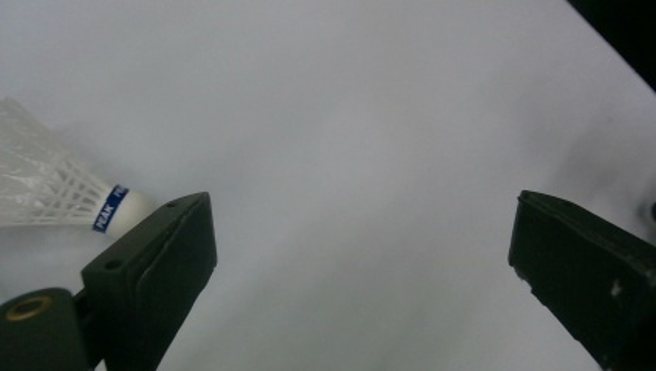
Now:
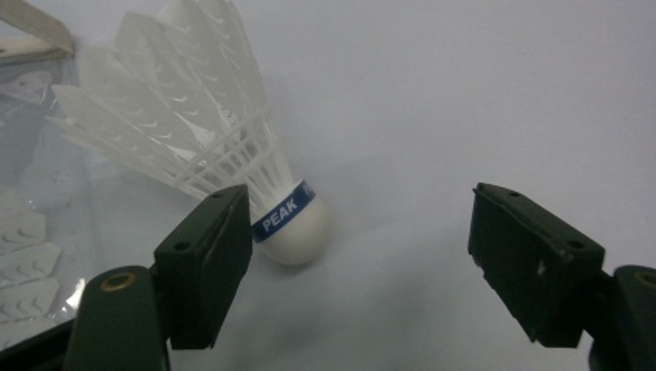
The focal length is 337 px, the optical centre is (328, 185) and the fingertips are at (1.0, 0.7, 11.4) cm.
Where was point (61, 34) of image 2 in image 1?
out of view
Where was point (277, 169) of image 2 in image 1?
[98, 186]
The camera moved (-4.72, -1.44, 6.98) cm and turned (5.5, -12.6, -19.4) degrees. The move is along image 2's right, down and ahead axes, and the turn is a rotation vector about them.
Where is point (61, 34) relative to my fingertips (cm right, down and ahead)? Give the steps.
Same point in image 1: out of view, so can't triangulate
Estimated depth: about 12.9 cm
Right of the camera = (x - centre x) * depth / focal length = (61 - 328) * 12.9 / 337 = -10.2 cm
Down from the camera = (y - centre y) * depth / focal length = (34 - 185) * 12.9 / 337 = -5.8 cm
Offset = (right, down, depth) - fingertips = (-10.2, -5.8, 12.9) - (1.0, 0.7, 11.4) = (-11.2, -6.5, 1.5) cm
Between the fingers? no
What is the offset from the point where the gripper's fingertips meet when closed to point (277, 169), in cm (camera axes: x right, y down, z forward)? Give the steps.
Same point in image 1: (98, 186)
Lens distortion: small
With the camera's turn undone = (98, 186) rotated by (-5.5, 12.6, 19.4) degrees = (199, 160)
Disparity in x = 199 - 277 = -78 px
Pixels from centre = 199 - 328 = -129 px
Depth = (focal length * move right - pixels from centre * move ahead) / disparity = (337 * (-4.72) - (-129) * 6.98) / (-78) = (-1590.64 - (-900.42)) / (-78) = -690.22 / (-78) = 8.8 cm
Right of the camera = (x - centre x) * depth / focal length = (277 - 328) * 8.8 / 337 = -1.3 cm
Down from the camera = (y - centre y) * depth / focal length = (169 - 185) * 8.8 / 337 = -0.4 cm
Offset = (right, down, depth) - fingertips = (-1.3, -0.4, 8.8) - (1.0, 0.7, 11.4) = (-2.3, -1.1, -2.6) cm
Between the fingers? no
